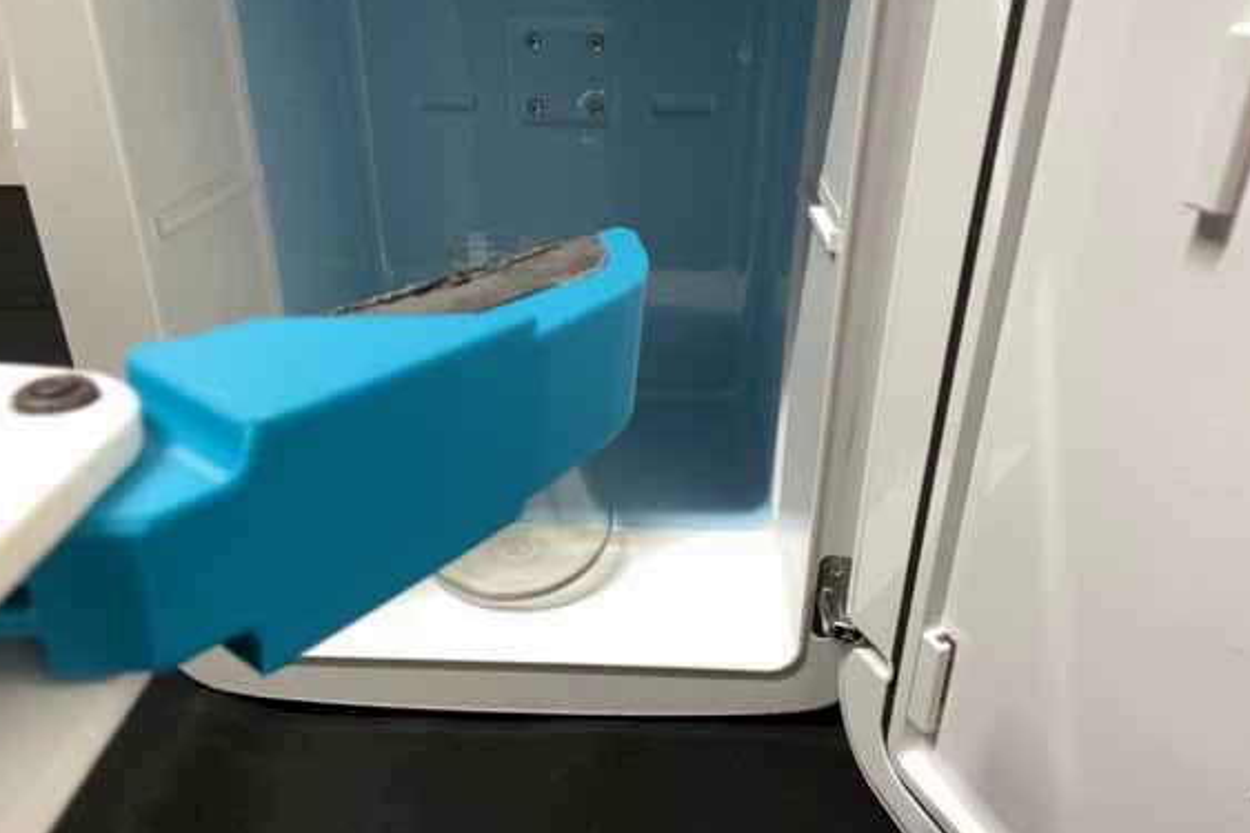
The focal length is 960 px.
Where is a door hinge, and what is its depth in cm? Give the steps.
Location: (833, 623)
Edge pixels: (839, 558), (839, 640)
Apparent span = 640 - 558 = 82 px
True span ≈ 2.8 cm
Distance from the camera = focal length * true span / apparent span = 960 * 2.8 / 82 = 32.8 cm
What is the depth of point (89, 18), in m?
0.275
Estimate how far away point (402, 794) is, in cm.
34.3
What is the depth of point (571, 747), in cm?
35.9
